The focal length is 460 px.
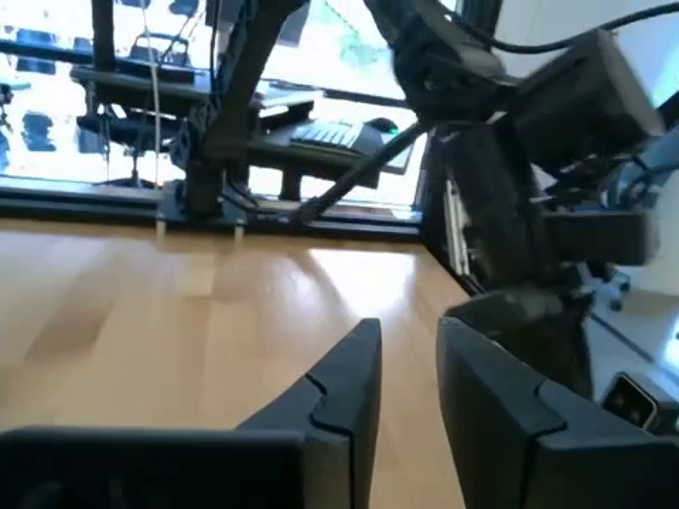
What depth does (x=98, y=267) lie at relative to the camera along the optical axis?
50.3 cm

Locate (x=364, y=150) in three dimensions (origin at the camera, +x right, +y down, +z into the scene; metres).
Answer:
(0.052, -0.214, 0.945)

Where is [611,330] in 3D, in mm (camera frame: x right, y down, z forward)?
(1329, 369, 2177)

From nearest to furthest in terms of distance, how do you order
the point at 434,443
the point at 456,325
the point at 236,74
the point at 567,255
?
the point at 456,325
the point at 567,255
the point at 434,443
the point at 236,74

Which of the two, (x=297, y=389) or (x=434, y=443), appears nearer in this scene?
(x=297, y=389)

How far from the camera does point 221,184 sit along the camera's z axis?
62.9 cm

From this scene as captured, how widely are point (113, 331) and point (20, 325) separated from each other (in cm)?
7.4

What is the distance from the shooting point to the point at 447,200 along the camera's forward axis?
679 millimetres

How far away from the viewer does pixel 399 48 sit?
0.318 m

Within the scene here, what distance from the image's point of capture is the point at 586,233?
0.277 metres

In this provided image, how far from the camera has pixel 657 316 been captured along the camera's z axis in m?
2.377

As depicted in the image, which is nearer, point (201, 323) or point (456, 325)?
point (456, 325)

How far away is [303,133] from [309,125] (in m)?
0.112

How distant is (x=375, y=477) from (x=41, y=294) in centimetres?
35.4

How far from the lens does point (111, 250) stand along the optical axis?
54.1 centimetres

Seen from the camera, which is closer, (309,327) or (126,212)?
(309,327)

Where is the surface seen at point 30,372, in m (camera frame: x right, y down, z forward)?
(-0.231, 0.088, 0.345)

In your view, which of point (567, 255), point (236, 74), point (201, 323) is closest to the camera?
point (567, 255)

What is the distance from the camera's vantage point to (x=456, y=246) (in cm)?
65.1

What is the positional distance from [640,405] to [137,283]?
1.694 ft

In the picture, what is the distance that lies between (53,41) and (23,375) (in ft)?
8.574

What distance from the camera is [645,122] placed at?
0.267 metres

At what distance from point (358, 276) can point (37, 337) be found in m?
0.348
